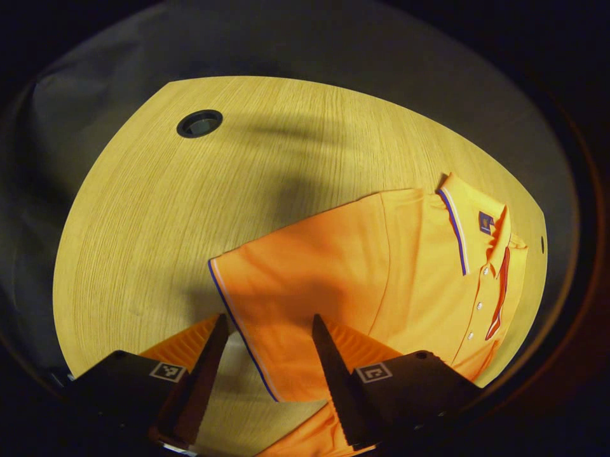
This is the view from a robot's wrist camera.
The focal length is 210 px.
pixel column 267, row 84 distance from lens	0.215 m.
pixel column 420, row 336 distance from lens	0.146 m.
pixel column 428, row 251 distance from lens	0.168 m.
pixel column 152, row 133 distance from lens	0.171 m.
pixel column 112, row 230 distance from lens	0.133 m.
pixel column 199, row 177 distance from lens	0.162 m.
